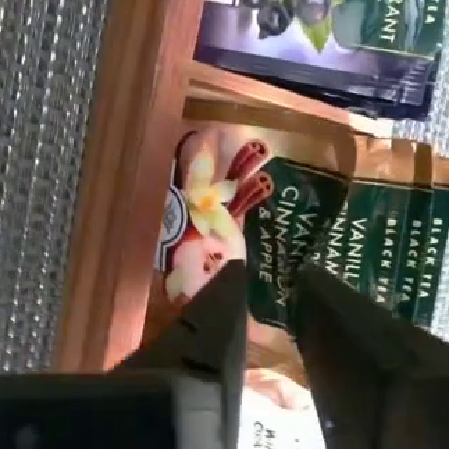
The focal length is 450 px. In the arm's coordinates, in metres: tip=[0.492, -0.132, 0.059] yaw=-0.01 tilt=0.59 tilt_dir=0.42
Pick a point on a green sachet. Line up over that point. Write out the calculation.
Green sachet: pixel (302, 232)
Spot straight below the gripper: (227, 256)
Offset right in the image ~ 0.017 m
Offset up in the image ~ 0.007 m
Image right, in the arm's axes = (cos(yaw), sin(yaw)) = (cos(-0.01), sin(-0.01)) = (1.000, -0.010)
Image up, in the arm's axes = (-sin(yaw), cos(yaw)) = (0.010, 1.000)
Move = offset right * image right + offset up * image up = 0.017 * (1.000, -0.010) + 0.007 * (0.010, 1.000) = (0.017, 0.007) m
Goal = tip + move = (0.492, -0.132) + (0.017, 0.007) = (0.509, -0.125) m
Distance to move = sqrt(0.017**2 + 0.007**2) = 0.018 m
Already lined up (within 0.02 m)? 0.018 < 0.02, so yes
